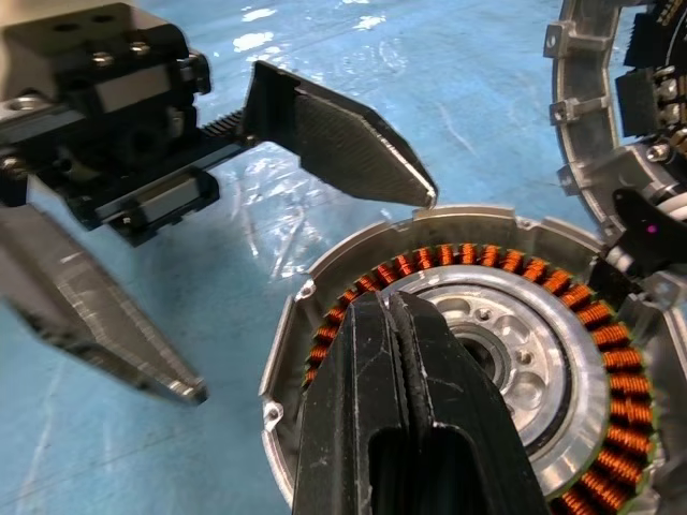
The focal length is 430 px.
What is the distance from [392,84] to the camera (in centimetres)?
24.4

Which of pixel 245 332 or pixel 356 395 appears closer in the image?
pixel 356 395

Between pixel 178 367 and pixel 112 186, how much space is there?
8.1 cm

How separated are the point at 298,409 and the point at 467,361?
0.053 meters

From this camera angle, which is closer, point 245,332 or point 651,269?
point 651,269

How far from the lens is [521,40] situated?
24.7cm

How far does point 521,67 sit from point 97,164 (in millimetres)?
213

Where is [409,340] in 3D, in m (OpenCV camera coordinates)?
(0.012, 0.014, 0.072)

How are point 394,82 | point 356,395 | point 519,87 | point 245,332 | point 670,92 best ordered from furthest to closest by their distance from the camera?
point 394,82, point 519,87, point 245,332, point 670,92, point 356,395

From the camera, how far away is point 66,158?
12.5 centimetres

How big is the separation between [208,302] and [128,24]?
0.096 m

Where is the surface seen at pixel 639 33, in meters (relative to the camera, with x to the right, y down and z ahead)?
(0.064, -0.048, 0.088)

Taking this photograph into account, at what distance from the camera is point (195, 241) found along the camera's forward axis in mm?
189

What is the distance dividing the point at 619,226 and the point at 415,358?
0.066 meters

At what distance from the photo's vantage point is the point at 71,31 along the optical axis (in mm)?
116

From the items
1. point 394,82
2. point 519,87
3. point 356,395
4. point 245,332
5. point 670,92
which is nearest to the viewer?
point 356,395

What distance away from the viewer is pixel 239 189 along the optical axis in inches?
8.18

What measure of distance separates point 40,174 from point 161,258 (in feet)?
0.225

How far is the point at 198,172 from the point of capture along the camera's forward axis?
0.482ft

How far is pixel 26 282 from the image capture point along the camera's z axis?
0.081 m

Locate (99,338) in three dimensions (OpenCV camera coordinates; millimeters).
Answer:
(-42, 14, 74)

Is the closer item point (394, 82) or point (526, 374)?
point (526, 374)

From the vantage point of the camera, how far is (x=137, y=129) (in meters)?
0.131
